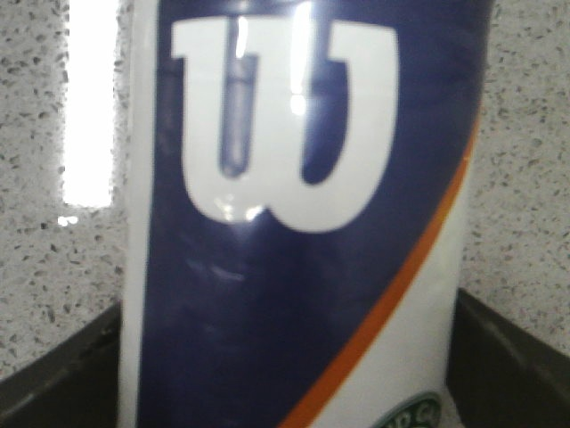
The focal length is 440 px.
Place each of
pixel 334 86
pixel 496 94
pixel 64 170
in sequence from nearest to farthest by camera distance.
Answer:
pixel 334 86 < pixel 64 170 < pixel 496 94

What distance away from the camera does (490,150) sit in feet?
0.49

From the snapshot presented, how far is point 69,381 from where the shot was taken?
7.8 cm

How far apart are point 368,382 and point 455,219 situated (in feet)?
0.11

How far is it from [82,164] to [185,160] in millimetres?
71

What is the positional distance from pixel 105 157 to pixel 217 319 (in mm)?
78

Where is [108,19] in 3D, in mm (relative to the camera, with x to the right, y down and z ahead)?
(-48, -51, 122)

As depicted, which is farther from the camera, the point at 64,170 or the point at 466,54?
the point at 64,170

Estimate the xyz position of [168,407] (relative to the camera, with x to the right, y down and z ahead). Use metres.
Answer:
(-0.019, 0.033, 0.073)

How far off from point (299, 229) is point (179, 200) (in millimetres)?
20

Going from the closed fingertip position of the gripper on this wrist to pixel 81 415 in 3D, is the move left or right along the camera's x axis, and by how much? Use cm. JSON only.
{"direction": "left", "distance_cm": 4.0}

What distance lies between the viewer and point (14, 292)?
0.417 feet

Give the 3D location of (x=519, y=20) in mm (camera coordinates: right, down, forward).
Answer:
(78, -60, 146)

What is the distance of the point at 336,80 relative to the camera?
66mm

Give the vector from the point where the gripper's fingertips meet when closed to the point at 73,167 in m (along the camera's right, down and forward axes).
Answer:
(-0.062, -0.042, 0.009)

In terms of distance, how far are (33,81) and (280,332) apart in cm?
10.1

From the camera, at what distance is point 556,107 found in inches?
5.99

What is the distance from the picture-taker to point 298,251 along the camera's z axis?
6.8 centimetres

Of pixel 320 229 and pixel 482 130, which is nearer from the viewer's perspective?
pixel 320 229

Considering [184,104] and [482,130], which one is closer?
[184,104]

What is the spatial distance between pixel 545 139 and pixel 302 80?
4.91 inches

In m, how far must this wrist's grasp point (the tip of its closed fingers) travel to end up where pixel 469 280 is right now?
0.07

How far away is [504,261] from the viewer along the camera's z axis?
0.511 feet

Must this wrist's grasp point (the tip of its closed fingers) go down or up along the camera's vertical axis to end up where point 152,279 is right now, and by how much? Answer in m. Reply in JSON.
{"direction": "up", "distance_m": 0.019}

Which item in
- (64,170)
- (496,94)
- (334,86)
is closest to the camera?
(334,86)

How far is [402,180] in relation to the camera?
72 mm

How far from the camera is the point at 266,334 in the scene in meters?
0.07
